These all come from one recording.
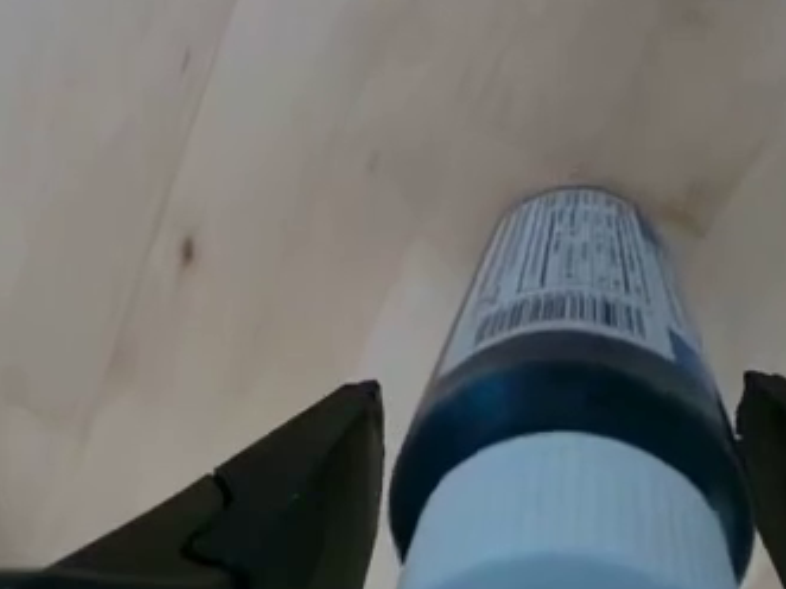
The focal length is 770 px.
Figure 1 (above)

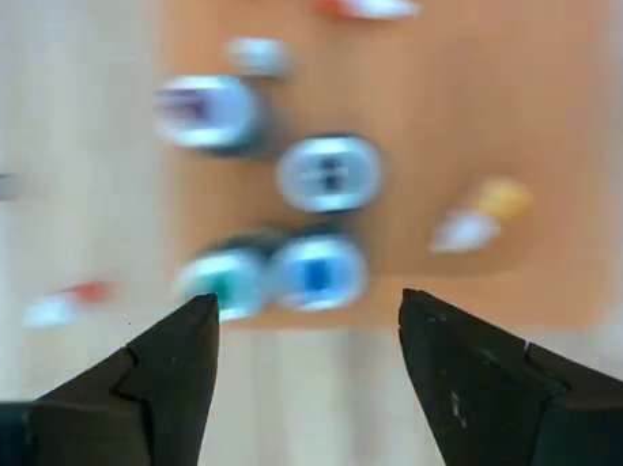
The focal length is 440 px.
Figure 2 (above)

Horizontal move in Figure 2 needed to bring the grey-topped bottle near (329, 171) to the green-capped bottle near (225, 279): left.
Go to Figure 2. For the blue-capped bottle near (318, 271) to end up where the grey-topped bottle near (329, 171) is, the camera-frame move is 1.4 centimeters to the right, 4.7 centimeters up and 6.3 centimeters forward.
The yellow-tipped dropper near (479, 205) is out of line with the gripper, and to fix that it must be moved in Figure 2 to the left.
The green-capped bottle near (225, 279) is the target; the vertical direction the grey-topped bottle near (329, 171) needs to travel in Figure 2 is down.
